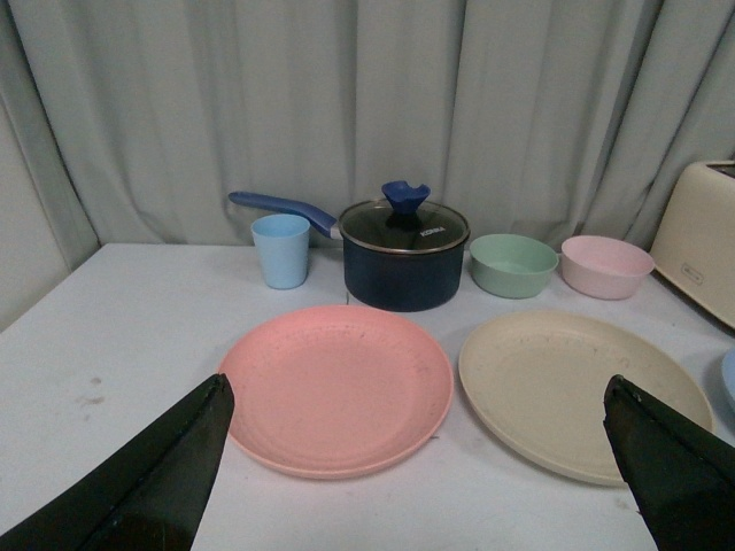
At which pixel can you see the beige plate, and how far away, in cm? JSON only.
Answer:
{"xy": [580, 392], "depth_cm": 45.5}

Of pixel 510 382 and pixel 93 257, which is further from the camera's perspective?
pixel 93 257

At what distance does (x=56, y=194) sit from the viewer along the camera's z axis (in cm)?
62.7

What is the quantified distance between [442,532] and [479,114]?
47.7 cm

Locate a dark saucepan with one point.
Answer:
(404,256)

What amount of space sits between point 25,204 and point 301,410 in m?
0.46

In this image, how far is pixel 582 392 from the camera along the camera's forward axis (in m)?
0.46

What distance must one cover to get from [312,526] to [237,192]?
0.47 metres

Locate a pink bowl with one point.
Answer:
(608, 264)

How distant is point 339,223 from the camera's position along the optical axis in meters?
0.60

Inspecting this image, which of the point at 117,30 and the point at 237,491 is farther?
the point at 117,30

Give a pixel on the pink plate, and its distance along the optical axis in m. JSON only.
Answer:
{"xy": [335, 389], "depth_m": 0.456}

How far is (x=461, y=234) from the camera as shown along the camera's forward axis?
0.57 m

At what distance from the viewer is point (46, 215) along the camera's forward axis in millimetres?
613

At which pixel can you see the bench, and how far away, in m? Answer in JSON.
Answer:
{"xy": [128, 346], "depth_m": 0.522}

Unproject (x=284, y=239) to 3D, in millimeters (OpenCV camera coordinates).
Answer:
(-104, -54, 578)

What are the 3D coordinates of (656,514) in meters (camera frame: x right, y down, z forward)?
(0.054, 0.043, 0.084)

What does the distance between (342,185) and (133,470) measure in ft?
2.01

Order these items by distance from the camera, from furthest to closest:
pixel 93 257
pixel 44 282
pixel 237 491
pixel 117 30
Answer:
1. pixel 93 257
2. pixel 44 282
3. pixel 117 30
4. pixel 237 491

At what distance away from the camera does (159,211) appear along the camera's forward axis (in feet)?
2.26

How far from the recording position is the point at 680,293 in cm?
64.1

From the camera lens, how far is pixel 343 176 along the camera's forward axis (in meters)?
0.65

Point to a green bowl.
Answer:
(513, 264)
